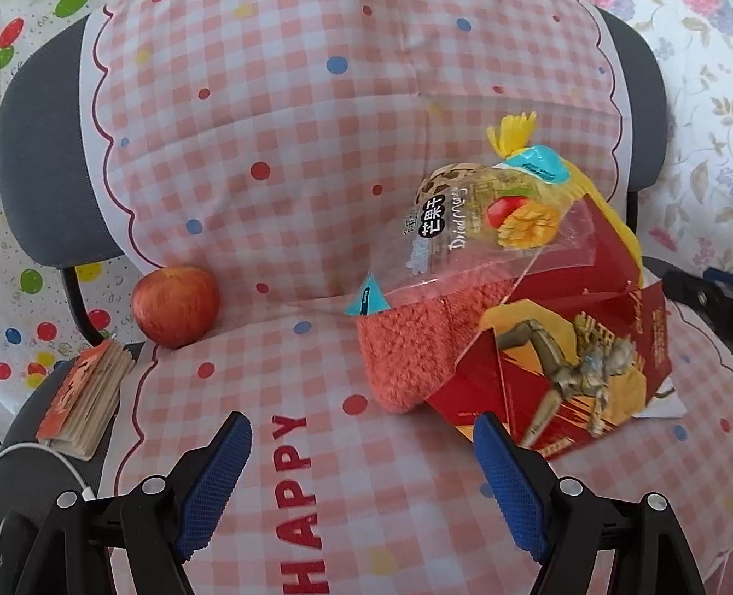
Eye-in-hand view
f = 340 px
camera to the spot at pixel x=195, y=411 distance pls 20.4 cm
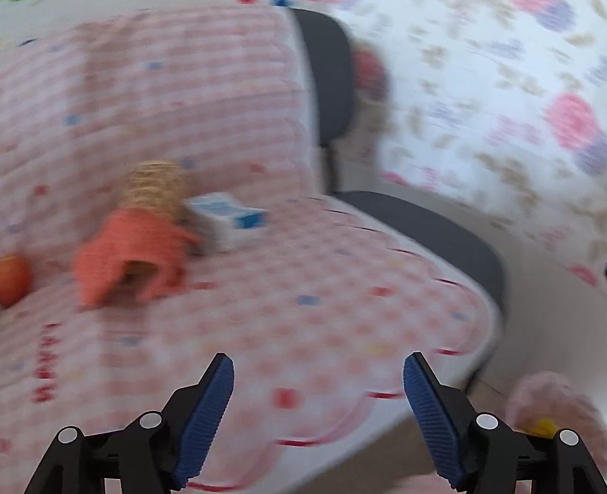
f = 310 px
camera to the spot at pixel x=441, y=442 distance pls 6.7 cm
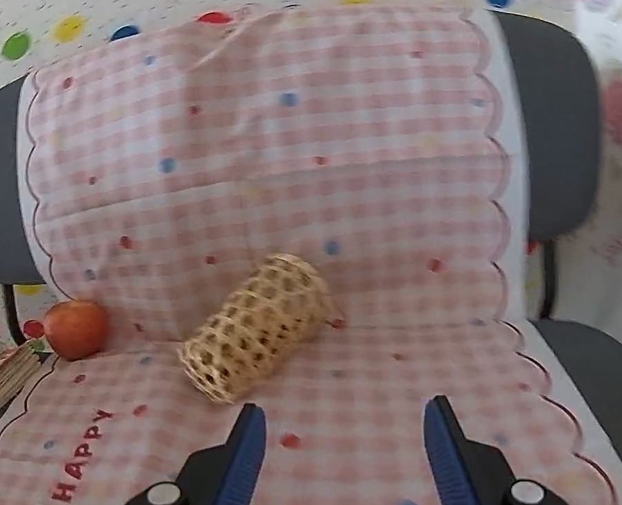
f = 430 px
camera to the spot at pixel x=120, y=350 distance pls 46.5 cm
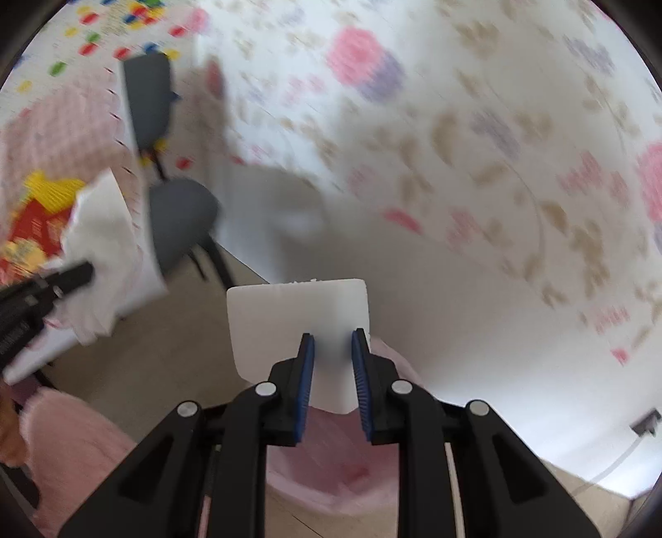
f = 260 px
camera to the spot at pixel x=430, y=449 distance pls 4.9 cm
